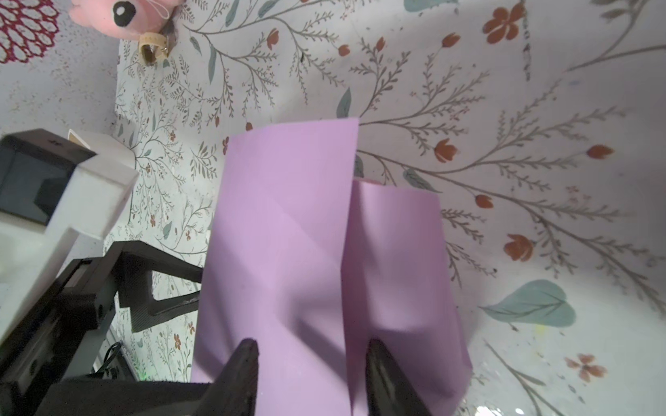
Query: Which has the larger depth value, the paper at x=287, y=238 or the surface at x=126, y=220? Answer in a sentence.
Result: It would be the surface at x=126, y=220.
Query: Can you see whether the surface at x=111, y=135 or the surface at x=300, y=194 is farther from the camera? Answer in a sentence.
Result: The surface at x=111, y=135 is further.
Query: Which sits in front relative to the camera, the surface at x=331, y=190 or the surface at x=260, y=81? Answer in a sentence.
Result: That's the surface at x=331, y=190.
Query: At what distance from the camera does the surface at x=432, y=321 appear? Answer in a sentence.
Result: It's about 8.5 cm away.
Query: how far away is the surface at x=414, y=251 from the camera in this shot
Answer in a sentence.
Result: The camera is 8.2 cm from the surface at x=414, y=251.
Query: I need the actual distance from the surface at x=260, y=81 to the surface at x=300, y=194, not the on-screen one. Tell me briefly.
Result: About 18.5 cm, straight-line.
